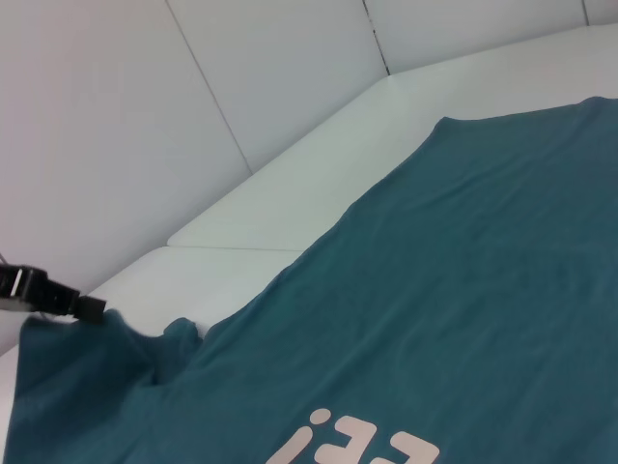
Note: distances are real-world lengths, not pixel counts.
The vector from pixel x=90, y=38 to pixel x=486, y=171 has a length of 555 millimetres.
The distance from the camera to pixel x=88, y=263 comes out to 818 millimetres.
The distance from the camera to pixel x=401, y=268 is 491 millimetres.
In this photo, of pixel x=486, y=171 and pixel x=90, y=38, the more distant one is pixel x=90, y=38.
Measured from the camera, pixel x=67, y=417 is 456 millimetres away.
Between pixel x=233, y=402 and pixel x=353, y=422, the one that lies farther from the camera is pixel x=233, y=402.
